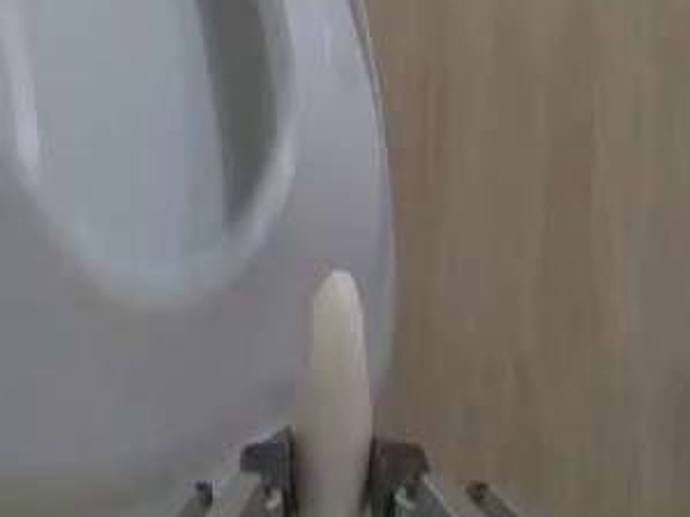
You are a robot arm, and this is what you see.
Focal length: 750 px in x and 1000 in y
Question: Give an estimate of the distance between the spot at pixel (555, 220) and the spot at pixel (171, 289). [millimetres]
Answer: Roughly 476 millimetres

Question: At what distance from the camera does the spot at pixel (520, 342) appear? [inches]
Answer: Roughly 28.7 inches

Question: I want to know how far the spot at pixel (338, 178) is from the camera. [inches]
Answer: Roughly 17.0 inches

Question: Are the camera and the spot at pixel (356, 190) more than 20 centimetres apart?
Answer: Yep

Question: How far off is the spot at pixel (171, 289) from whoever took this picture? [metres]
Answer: Roughly 0.339 metres

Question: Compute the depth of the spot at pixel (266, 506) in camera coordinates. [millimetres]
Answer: Roughly 162 millimetres

